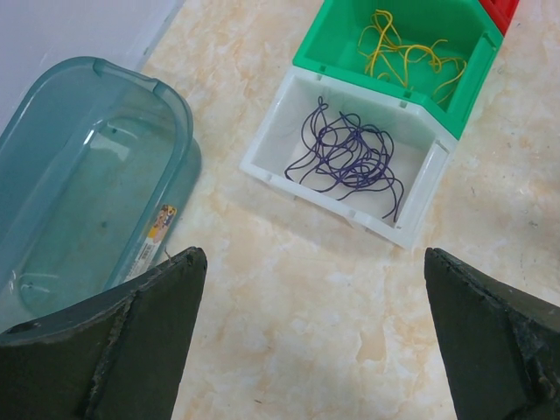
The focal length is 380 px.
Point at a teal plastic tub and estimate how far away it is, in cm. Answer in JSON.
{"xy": [455, 21], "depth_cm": 38.2}
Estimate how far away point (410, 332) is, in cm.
37.6
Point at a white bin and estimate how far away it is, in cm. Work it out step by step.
Location: (423, 140)
Edges: (269, 111), (435, 189)
Apparent size = √((435 − 269)² + (189 − 111)²) = 183 px
True size ≈ 18.1 cm
Distance from the camera = focal length × true size ÷ apparent size = 380 × 18.1 ÷ 183 = 37.6 cm
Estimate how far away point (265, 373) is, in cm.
40.2
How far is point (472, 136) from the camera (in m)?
0.402
